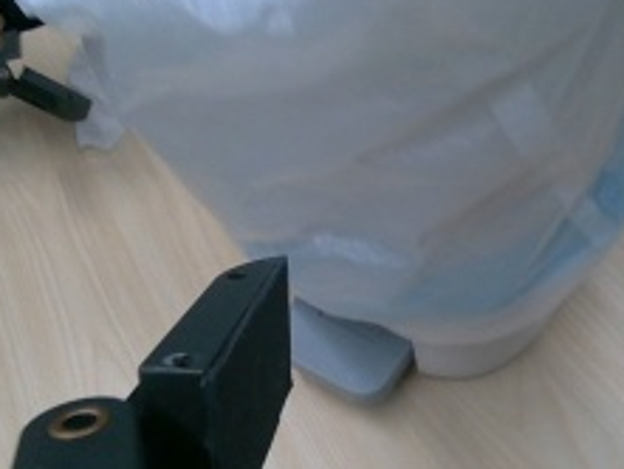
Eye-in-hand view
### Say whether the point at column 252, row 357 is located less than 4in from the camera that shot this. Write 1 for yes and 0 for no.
1

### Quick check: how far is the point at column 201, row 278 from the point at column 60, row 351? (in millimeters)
85mm

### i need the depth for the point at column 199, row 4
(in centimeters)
14.6cm

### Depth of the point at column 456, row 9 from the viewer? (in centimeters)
13.1cm

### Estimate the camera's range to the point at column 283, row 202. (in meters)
0.197m

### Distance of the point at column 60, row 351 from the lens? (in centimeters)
36.3cm

